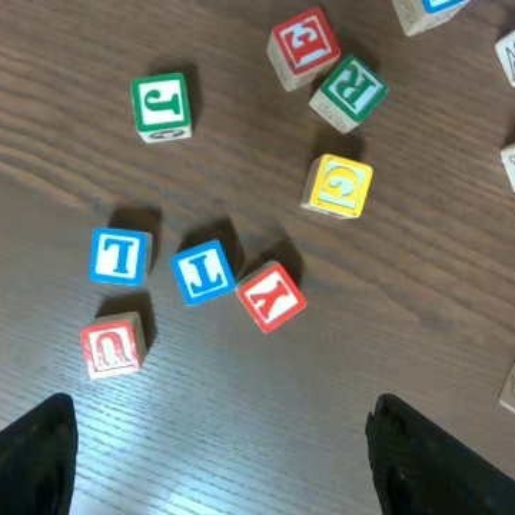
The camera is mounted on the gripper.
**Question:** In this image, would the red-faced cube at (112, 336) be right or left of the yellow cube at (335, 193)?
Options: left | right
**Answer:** left

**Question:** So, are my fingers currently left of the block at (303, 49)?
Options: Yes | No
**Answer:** Yes

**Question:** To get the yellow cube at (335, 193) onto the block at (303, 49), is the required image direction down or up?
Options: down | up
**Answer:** up

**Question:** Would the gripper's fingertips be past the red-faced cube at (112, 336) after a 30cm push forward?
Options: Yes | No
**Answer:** Yes

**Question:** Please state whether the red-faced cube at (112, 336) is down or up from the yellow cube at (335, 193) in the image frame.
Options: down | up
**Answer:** down

